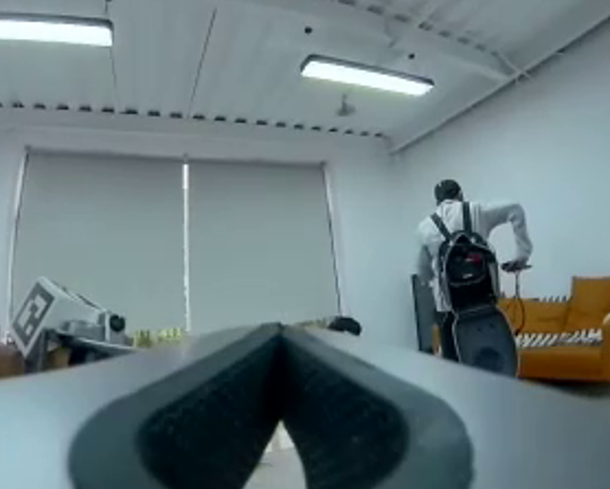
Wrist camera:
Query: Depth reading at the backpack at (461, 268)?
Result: 1.85 meters
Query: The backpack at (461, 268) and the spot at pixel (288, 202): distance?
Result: 2.44 meters
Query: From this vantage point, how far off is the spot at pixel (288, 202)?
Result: 3.93 meters
